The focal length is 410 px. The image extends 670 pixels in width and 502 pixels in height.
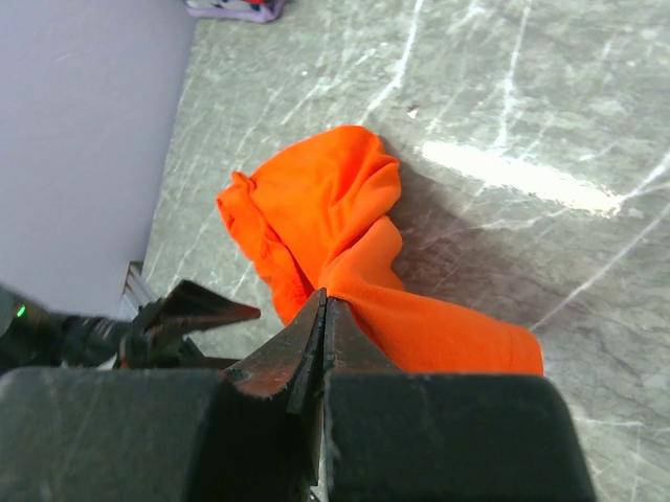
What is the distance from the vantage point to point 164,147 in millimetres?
790

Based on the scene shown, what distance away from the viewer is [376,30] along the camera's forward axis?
421 millimetres

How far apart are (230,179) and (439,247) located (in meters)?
0.36

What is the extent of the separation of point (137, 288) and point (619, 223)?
0.80m

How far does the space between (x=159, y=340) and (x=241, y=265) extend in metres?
0.24

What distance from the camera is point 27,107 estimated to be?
2.068 ft

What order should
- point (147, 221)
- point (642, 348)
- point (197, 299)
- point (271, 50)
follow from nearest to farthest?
point (642, 348) < point (197, 299) < point (271, 50) < point (147, 221)

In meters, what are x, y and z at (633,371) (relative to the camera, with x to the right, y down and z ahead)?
(0.187, 0.079, 0.262)

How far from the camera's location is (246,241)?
0.49 m

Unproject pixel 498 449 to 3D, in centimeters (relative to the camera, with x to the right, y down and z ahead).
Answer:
(1.1, 1.5, 3.0)

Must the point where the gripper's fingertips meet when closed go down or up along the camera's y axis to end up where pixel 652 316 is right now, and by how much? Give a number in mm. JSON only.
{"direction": "down", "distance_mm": 24}

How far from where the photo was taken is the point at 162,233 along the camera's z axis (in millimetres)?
745

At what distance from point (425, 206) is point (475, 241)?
5.8 centimetres

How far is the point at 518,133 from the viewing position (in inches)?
12.53

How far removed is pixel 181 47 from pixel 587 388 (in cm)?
79.9

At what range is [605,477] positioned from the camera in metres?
0.27

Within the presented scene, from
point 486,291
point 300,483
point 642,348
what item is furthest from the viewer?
point 486,291

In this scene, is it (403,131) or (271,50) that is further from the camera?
(271,50)

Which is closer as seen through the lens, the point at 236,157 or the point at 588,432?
the point at 588,432

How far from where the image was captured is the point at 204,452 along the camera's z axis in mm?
32

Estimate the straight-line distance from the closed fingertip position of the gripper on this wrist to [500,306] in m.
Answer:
0.22

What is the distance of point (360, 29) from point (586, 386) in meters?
0.39

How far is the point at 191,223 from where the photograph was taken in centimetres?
67.3

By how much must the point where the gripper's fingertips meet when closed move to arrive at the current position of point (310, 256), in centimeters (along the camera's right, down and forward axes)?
(-2.8, -1.0, 26.7)

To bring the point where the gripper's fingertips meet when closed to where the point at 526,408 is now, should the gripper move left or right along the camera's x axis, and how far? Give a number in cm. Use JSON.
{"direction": "right", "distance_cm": 2.0}

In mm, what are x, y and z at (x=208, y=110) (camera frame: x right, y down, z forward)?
(-214, -220, 650)

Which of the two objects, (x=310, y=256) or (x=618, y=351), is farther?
(x=310, y=256)
